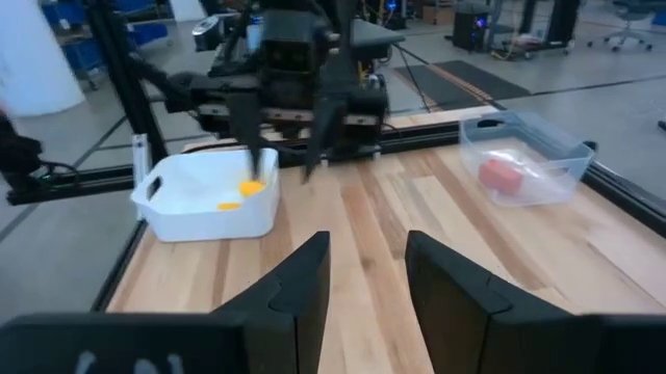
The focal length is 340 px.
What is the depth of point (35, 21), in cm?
317.4
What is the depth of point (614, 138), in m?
2.599
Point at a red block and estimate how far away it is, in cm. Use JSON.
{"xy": [501, 177], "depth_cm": 51.3}
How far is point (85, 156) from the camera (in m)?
2.681
